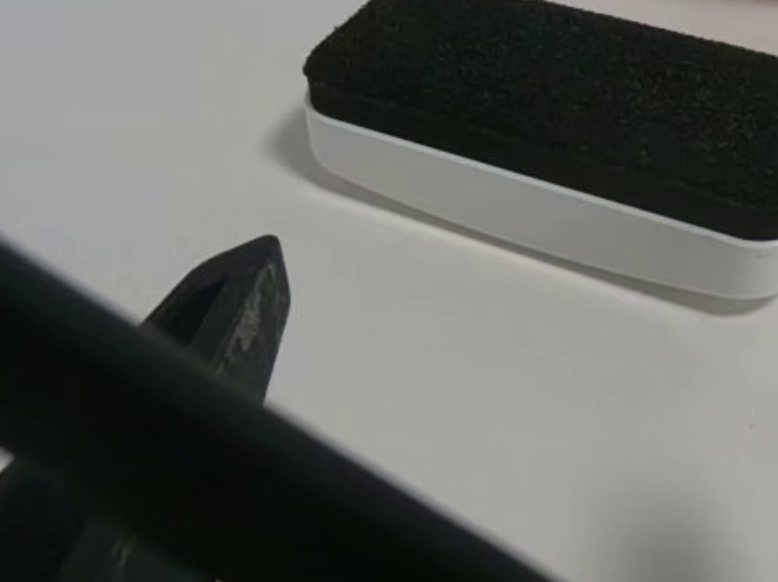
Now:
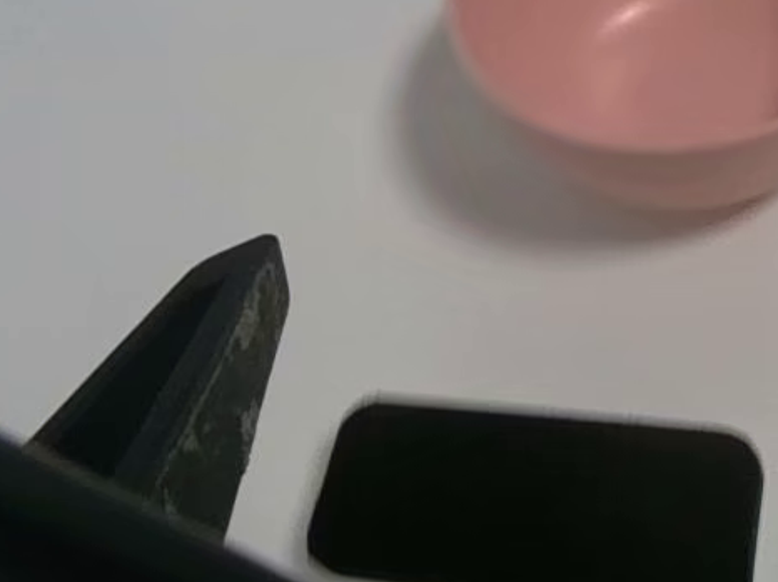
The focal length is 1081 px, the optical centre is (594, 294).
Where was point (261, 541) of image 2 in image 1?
[245, 124]
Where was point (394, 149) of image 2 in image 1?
out of view
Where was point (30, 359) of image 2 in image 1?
out of view
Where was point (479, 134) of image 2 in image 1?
out of view
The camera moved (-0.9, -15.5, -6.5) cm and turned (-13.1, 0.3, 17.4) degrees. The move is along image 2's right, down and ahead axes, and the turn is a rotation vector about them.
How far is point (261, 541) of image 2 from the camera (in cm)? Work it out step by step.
In image 1: (245, 124)
Lens distortion: small
With the camera's turn undone = (245, 124) rotated by (13.1, -0.3, -17.4) degrees = (145, -17)
Shift in y = -17 − 541 = -558 px
Pixels from centre = -17 − 294 = -311 px
Depth = (focal length × move down − pixels from centre × move ahead) / shift = (1081 × (-15.5) − (-311) × (-6.5)) / (-558) = (-16755.5 − 2021.5) / (-558) = -18777 / (-558) = 33.7 cm
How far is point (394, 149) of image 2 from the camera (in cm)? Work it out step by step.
In image 1: out of view, so can't triangulate
Estimated depth ≈ 40.8 cm
